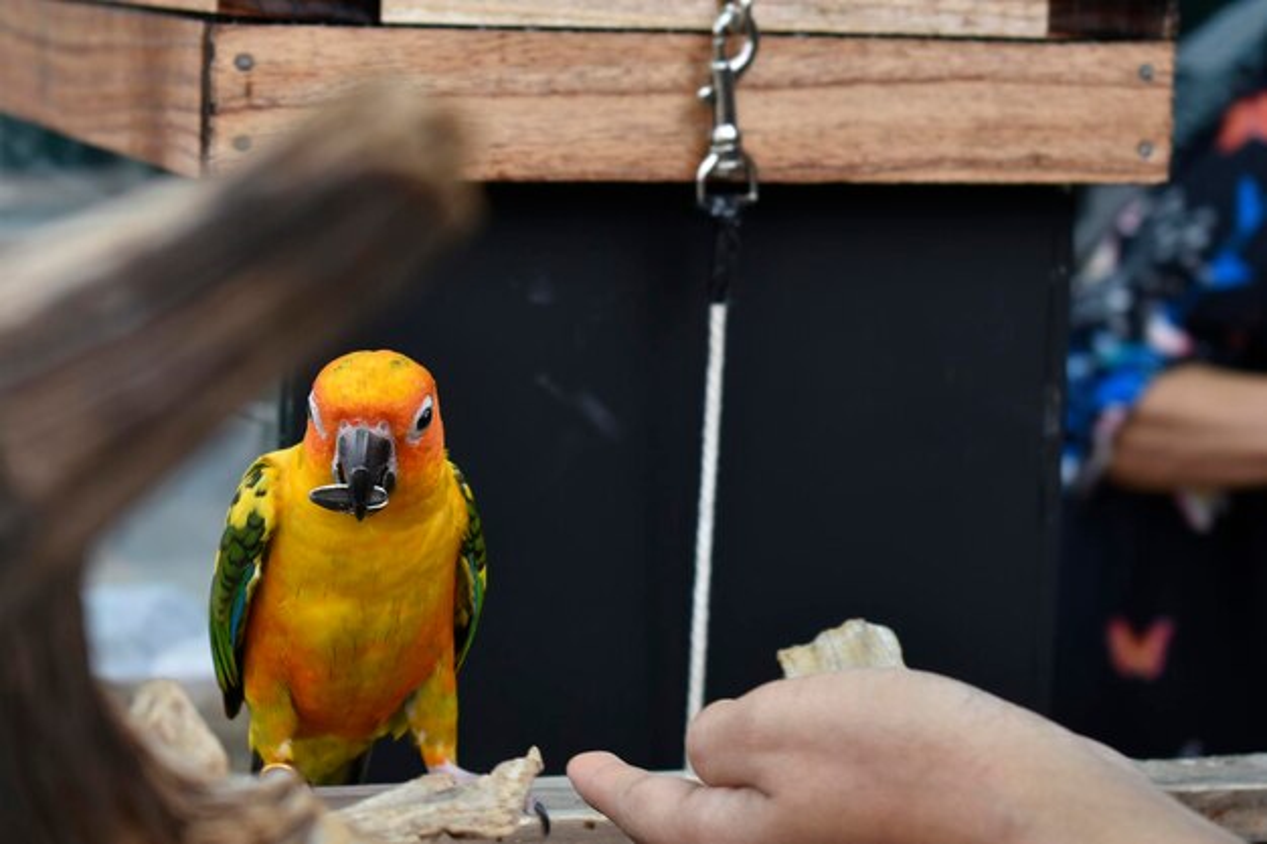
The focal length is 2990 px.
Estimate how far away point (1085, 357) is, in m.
2.109
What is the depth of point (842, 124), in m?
1.531
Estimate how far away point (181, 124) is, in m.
1.446
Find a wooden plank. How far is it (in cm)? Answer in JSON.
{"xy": [776, 106], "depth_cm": 151.3}
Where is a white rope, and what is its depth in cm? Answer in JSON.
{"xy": [707, 517], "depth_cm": 146.6}
